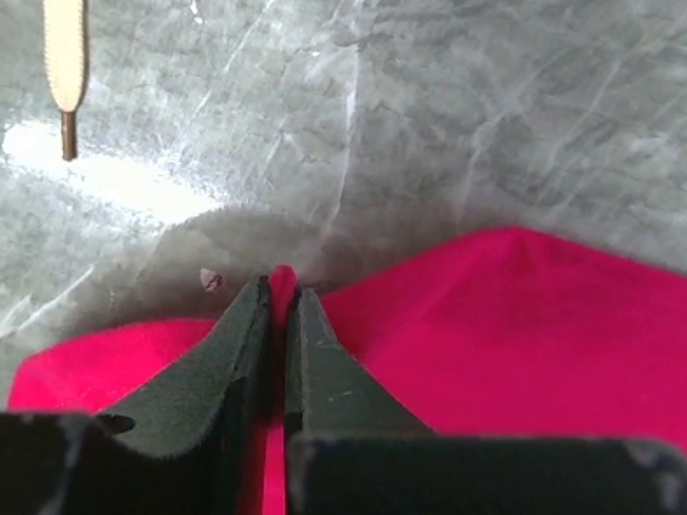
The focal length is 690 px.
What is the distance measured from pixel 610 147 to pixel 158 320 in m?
0.13

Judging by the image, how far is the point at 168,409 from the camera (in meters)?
0.08

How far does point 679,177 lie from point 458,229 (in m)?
0.06

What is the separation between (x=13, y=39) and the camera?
166mm

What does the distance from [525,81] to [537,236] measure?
0.134 ft

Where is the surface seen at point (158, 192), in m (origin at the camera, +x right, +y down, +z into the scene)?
(-0.050, -0.017, 0.181)

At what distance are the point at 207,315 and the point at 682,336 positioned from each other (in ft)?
0.43

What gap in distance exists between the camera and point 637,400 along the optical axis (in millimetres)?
204

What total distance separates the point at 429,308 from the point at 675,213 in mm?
69

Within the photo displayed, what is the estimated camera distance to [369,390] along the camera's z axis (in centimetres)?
9.0

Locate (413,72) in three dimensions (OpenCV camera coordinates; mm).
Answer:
(17, -46, 168)

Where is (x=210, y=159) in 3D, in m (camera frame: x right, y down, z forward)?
(-0.035, -0.026, 0.177)

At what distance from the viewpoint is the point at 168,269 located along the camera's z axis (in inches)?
7.47

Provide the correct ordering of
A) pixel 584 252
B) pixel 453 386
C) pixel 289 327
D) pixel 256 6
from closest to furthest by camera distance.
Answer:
pixel 289 327 → pixel 256 6 → pixel 584 252 → pixel 453 386

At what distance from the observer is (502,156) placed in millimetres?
176

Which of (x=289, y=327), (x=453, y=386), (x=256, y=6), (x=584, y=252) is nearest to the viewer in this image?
(x=289, y=327)

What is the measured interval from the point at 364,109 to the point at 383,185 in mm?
21

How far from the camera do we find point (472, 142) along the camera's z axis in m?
0.17

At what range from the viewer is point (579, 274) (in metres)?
0.19

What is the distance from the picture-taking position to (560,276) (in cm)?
18.7

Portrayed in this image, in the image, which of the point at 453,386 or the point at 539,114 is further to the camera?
the point at 453,386

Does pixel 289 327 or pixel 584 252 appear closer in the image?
pixel 289 327
